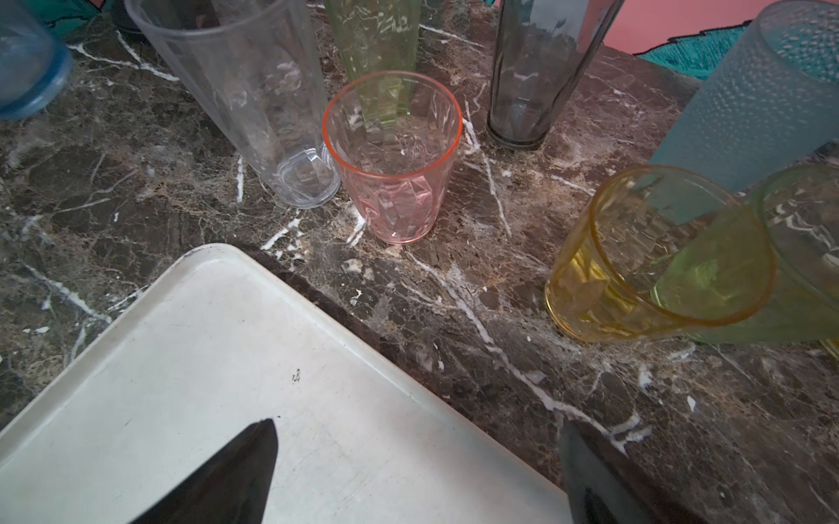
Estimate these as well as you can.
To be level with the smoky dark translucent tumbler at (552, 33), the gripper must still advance 0.183 m.
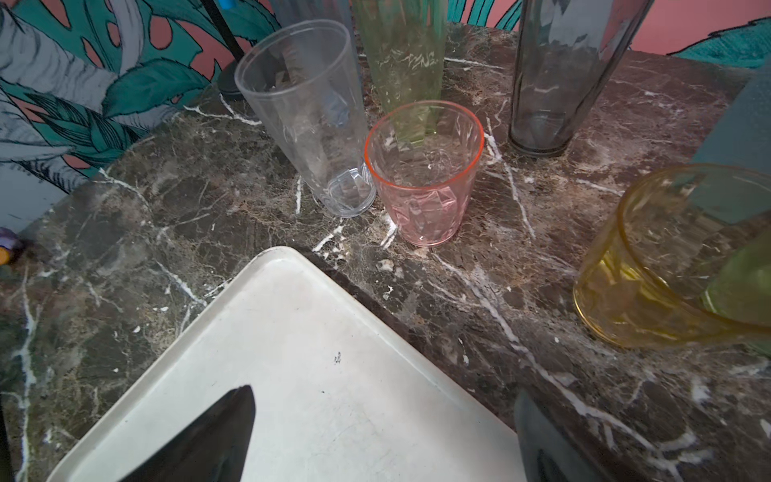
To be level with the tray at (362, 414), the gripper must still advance 0.066 m.
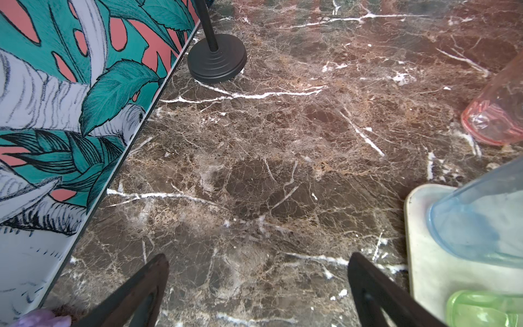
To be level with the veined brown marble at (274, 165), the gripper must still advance 0.163 m.
